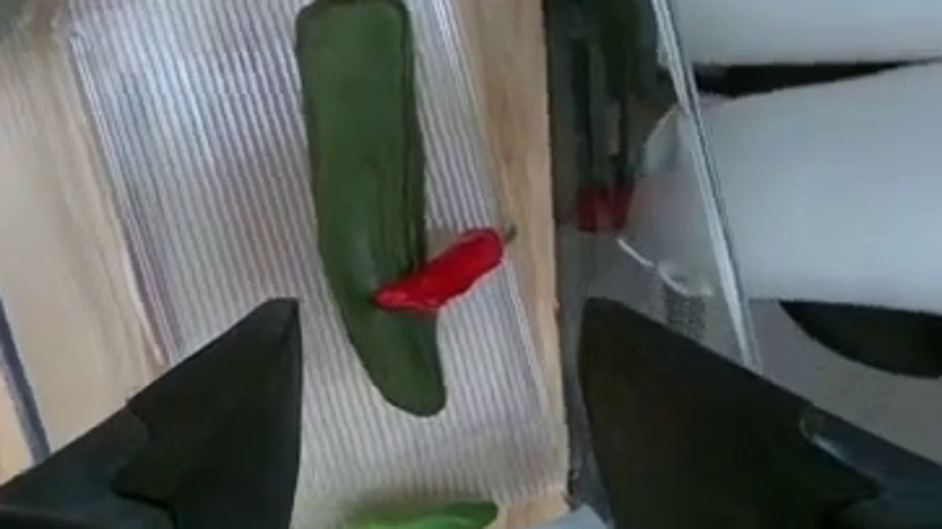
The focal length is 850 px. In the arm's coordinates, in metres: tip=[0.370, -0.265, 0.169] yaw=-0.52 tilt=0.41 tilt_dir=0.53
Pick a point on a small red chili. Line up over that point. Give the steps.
Small red chili: at (441, 272)
Spot straight below the gripper: (289, 256)
Error right in the picture ≈ 0.041 m
Error up in the picture ≈ -0.003 m
Picture right, in the arm's axes = (cos(yaw), sin(yaw)) = (cos(-0.52), sin(-0.52)) = (0.868, -0.497)
Picture up, in the arm's axes = (-sin(yaw), cos(yaw)) = (0.497, 0.868)
Move = error right × picture right + error up × picture up = 0.041 × (0.868, -0.497) + (-0.003) × (0.497, 0.868) = (0.034, -0.023) m
New position = tip + move = (0.370, -0.265) + (0.034, -0.023) = (0.404, -0.288) m
Length of the move = √(0.034² + (-0.023)²) = 0.041 m
Lined up already (within 0.02 m)? 0.041 ≥ 0.02, so no
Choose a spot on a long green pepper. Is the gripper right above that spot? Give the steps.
Long green pepper: at (370, 188)
Spot straight below the gripper: (289, 256)
Error right in the picture ≈ 0.020 m
Error up in the picture ≈ 0.022 m
Picture right, in the arm's axes = (cos(yaw), sin(yaw)) = (cos(-0.52), sin(-0.52)) = (0.868, -0.497)
Picture up, in the arm's axes = (-sin(yaw), cos(yaw)) = (0.497, 0.868)
Move = error right × picture right + error up × picture up = 0.020 × (0.868, -0.497) + 0.022 × (0.497, 0.868) = (0.028, 0.009) m
New position = tip + move = (0.370, -0.265) + (0.028, 0.009) = (0.398, -0.256) m
Length of the move = √(0.028² + 0.009²) = 0.029 m
Lined up (within 0.02 m)? 0.029 ≥ 0.02, so no
